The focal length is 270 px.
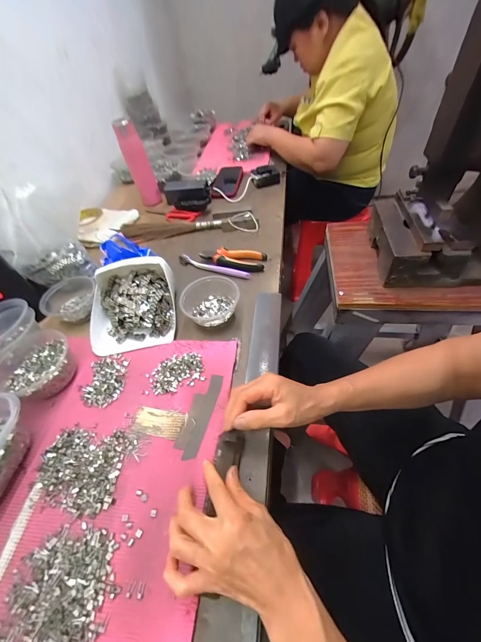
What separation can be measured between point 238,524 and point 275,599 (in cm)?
6.4

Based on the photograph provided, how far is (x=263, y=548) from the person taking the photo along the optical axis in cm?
24.4

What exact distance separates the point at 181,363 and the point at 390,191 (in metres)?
1.993

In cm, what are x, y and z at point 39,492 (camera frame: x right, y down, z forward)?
(-25.7, 21.9, 34.2)

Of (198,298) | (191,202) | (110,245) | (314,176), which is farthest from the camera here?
(314,176)

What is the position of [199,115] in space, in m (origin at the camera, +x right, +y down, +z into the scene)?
(-0.179, -0.893, 1.163)

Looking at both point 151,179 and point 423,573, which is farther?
point 151,179

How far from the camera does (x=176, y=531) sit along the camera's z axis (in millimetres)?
265

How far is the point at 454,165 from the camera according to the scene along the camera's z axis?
41.5 cm

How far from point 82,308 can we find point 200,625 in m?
0.511

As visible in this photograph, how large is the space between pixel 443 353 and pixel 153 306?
45.0 cm

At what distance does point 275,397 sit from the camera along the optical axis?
32.3 cm

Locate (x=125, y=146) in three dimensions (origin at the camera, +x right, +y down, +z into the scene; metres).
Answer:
(-0.314, -0.478, 0.732)

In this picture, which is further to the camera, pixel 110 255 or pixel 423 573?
pixel 110 255

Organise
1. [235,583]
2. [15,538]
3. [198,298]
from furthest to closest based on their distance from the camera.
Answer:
[198,298]
[15,538]
[235,583]

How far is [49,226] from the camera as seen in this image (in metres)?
0.573

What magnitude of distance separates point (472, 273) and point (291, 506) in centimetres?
55.5

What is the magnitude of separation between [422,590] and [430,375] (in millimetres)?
252

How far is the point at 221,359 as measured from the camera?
1.450ft

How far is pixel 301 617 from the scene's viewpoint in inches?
8.90

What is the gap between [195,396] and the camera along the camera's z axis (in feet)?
1.323

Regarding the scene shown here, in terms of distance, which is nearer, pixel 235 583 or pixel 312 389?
pixel 235 583

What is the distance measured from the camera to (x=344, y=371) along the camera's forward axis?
0.544 m
